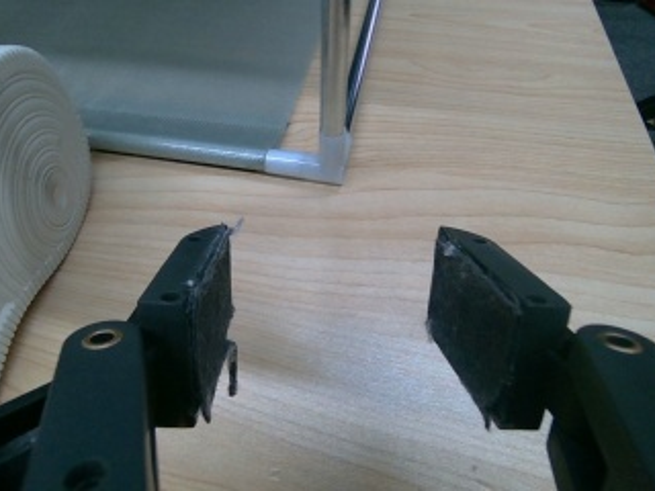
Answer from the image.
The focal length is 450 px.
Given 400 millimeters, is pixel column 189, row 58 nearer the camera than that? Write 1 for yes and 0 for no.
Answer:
1
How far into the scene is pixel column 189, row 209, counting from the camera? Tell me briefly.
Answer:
Its depth is about 190 millimeters.
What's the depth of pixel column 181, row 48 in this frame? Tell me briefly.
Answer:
Roughly 267 millimeters from the viewpoint.
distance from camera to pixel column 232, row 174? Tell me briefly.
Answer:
I'd say 204 millimeters.
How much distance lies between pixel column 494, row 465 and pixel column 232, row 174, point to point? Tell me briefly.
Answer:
Best guess: 152 millimeters.
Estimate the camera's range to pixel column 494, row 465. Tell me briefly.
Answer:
Pixel column 494, row 465 sits about 131 millimeters away.
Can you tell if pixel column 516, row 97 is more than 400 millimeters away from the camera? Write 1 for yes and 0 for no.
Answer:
0
